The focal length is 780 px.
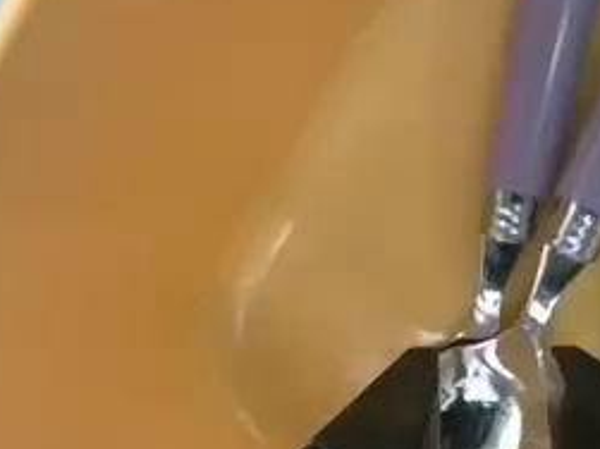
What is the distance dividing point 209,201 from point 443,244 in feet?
0.154

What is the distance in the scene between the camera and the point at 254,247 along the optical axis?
0.164m

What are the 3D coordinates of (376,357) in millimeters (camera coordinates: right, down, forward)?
(16, 27, 159)

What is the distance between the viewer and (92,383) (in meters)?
0.144

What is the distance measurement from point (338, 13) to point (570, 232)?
61 mm

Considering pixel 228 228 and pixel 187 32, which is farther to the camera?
pixel 228 228

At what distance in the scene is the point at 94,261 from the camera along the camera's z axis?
139 millimetres

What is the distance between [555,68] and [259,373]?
86 mm

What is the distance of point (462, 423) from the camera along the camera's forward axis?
14.1 centimetres

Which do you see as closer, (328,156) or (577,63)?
(577,63)

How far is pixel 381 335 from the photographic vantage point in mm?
158

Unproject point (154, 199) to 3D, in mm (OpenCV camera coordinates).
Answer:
(-25, -4, 143)

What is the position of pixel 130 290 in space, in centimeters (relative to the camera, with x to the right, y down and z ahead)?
(-3.0, 1.2, 15.0)

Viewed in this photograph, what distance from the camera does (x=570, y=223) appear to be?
134 millimetres

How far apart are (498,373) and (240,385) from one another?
0.055 m

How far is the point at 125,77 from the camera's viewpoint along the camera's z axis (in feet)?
0.401

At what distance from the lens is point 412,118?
15.4 centimetres

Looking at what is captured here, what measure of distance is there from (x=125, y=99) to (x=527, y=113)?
0.070 m

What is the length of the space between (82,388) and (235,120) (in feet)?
0.180

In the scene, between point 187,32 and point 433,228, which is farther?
point 433,228

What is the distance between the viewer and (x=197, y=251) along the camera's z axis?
159 mm
